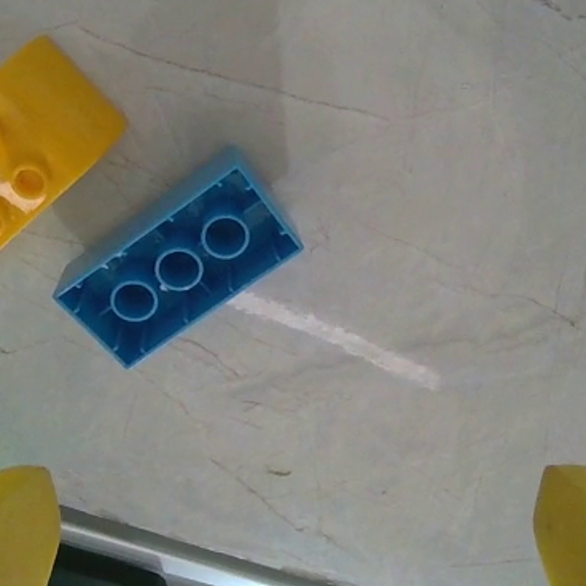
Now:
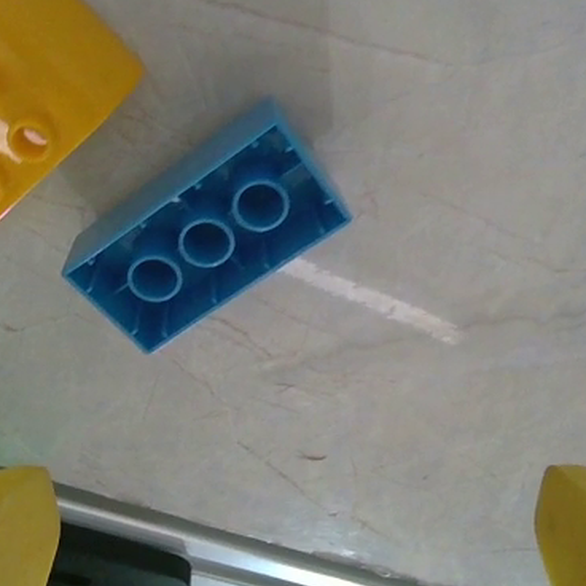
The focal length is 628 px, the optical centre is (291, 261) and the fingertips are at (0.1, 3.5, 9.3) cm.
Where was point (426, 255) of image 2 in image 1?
[374, 283]
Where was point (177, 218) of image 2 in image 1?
[154, 249]
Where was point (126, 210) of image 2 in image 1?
[110, 242]
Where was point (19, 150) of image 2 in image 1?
[20, 190]
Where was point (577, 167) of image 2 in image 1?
[501, 205]
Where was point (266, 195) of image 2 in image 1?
[230, 227]
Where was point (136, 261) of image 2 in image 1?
[118, 286]
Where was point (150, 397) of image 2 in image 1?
[129, 415]
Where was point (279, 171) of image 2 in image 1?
[241, 207]
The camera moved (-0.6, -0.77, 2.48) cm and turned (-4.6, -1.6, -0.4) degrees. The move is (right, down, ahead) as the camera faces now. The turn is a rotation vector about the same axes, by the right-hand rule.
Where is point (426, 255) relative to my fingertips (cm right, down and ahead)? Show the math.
Same point in image 1: (374, 283)
Lens distortion: small
With the camera's turn undone = (374, 283) rotated by (4.6, 1.6, 0.4) degrees = (392, 233)
Disparity in x = 392 − 426 = -34 px
Pixels from centre = 392 − 291 = 101 px
Depth = (focal length × move right − pixels from centre × move ahead) / disparity = (628 × (-0.6) − 101 × 2.48) / (-34) = (-376.8 − 250.48) / (-34) = -627.28 / (-34) = 18.4 cm
Right of the camera = (x − centre x) × depth / focal length = (426 − 291) × 18.4 / 628 = 4.0 cm
Down from the camera = (y − centre y) × depth / focal length = (255 − 261) × 18.4 / 628 = -0.2 cm
Offset = (right, down, depth) − fingertips = (4.0, -0.2, 18.4) − (0.1, 3.5, 9.3) = (3.9, -3.7, 9.1) cm
Between the fingers? no
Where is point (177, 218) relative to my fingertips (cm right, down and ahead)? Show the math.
Same point in image 1: (154, 249)
Lens distortion: small, but the shift is too small to rely on once the turn is undone
Depth by eye ≈ 15.1 cm
Right of the camera = (x − centre x) × depth / focal length = (177 − 291) × 15.1 / 628 = -2.7 cm
Down from the camera = (y − centre y) × depth / focal length = (218 − 261) × 15.1 / 628 = -1.0 cm
Offset = (right, down, depth) − fingertips = (-2.7, -1.0, 15.1) − (0.1, 3.5, 9.3) = (-2.8, -4.5, 5.8) cm
Between the fingers? no
